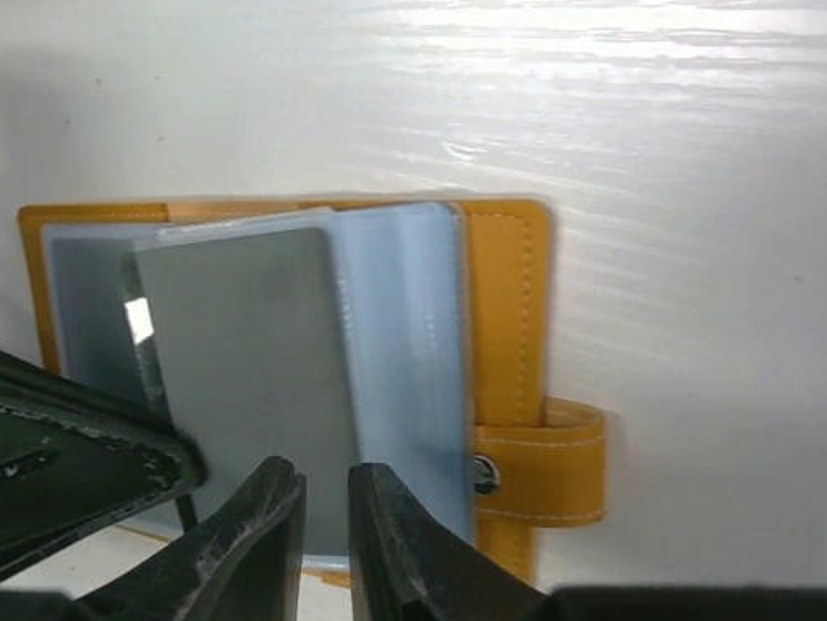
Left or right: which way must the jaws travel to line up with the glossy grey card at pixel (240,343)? left
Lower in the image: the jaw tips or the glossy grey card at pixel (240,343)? the jaw tips
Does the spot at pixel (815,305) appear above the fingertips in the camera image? yes
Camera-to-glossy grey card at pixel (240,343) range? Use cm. 18.4
